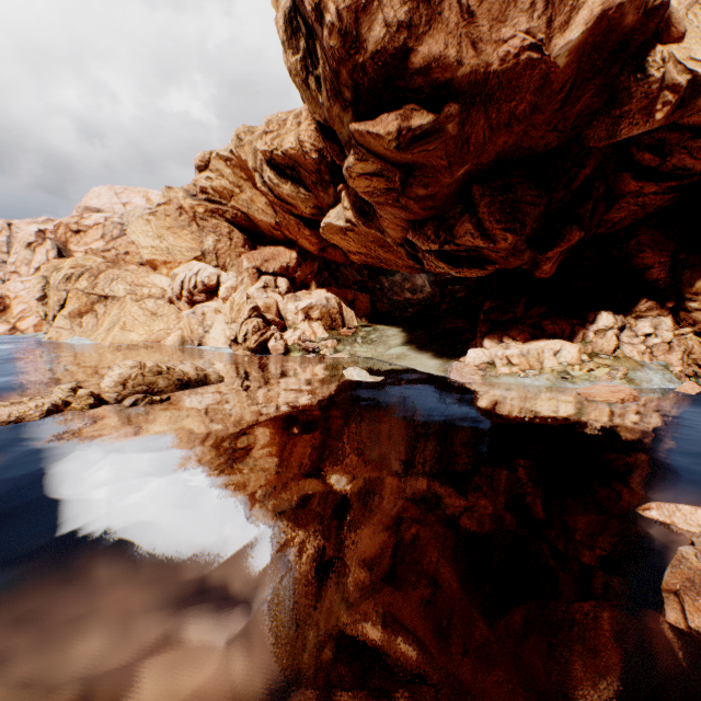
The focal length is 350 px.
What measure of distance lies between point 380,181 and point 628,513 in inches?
1062

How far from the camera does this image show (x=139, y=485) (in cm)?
1340

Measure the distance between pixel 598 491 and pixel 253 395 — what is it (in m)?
21.4

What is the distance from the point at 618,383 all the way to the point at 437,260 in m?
19.9

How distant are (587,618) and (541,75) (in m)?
26.0

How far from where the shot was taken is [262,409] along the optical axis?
75.9 ft

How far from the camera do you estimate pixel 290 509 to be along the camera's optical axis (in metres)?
12.0

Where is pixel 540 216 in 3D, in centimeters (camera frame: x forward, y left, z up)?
(2991, -1621, 1145)

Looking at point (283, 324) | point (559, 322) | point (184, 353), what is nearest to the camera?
point (559, 322)

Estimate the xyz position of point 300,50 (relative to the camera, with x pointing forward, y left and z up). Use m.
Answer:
(25.53, 3.63, 21.82)

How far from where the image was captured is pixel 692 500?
513 inches

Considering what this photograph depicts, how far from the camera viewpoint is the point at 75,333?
5903 cm

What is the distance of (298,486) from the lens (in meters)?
13.5

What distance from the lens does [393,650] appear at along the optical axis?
723 cm

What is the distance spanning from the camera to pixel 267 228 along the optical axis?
198 ft

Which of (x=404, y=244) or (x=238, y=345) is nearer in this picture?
(x=404, y=244)

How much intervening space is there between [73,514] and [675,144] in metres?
43.3

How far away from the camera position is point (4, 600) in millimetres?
8227

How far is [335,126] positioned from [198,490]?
87.3 feet

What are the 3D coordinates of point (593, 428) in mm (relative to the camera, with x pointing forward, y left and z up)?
(20422, -14136, -4563)

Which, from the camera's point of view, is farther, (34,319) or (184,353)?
(34,319)

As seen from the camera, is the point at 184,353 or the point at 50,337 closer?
the point at 184,353

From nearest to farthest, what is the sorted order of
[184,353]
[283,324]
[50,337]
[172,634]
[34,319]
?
[172,634] → [184,353] → [283,324] → [50,337] → [34,319]
